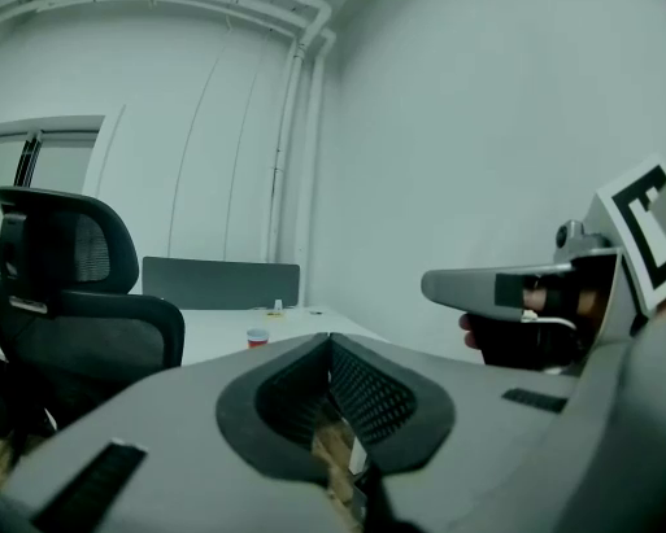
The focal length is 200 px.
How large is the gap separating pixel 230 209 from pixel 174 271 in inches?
17.24

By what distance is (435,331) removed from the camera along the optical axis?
27.29 inches

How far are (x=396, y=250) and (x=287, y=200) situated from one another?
27.96 inches

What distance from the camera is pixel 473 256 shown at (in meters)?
0.572

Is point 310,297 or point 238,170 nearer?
point 238,170

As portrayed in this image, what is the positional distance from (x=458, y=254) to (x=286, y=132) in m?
1.144

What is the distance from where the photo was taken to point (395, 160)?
83.3 centimetres

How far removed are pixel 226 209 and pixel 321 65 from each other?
1361mm

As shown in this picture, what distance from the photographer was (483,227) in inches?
21.06

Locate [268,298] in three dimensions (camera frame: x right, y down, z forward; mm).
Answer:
(-343, 177, 1016)

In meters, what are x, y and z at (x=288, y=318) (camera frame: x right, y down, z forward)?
(-0.213, 0.255, 0.937)

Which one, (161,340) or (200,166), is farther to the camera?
(200,166)

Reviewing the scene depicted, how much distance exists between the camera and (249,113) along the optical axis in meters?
0.934

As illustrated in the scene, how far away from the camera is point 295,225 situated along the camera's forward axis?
112.7cm

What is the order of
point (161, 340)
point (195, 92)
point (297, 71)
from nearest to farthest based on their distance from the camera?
point (161, 340), point (195, 92), point (297, 71)

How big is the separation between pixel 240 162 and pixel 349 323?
1.061m

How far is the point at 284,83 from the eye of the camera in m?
0.954

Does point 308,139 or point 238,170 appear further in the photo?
point 308,139

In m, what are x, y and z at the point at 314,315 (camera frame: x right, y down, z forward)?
(-0.094, 0.259, 1.017)

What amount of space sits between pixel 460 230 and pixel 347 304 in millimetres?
760

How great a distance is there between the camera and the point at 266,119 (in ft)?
3.248

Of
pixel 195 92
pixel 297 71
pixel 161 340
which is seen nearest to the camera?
pixel 161 340

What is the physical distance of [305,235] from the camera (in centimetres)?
112.2
